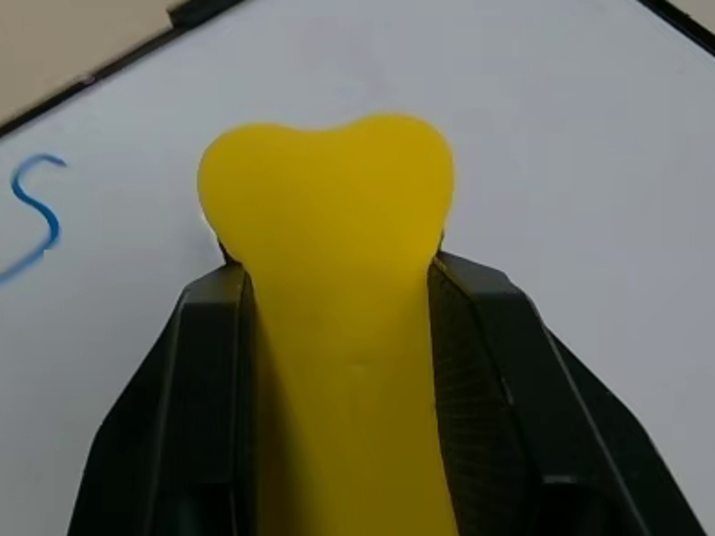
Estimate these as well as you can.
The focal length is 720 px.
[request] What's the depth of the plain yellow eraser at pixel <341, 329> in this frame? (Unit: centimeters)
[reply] 9.5 cm
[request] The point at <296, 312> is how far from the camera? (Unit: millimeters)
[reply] 95 mm
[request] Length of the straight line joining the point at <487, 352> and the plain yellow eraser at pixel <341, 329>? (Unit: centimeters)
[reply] 2.6 cm
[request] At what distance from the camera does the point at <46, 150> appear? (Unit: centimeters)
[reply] 16.6 cm
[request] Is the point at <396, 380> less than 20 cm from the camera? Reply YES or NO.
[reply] YES
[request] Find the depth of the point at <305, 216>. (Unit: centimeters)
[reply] 9.8 cm
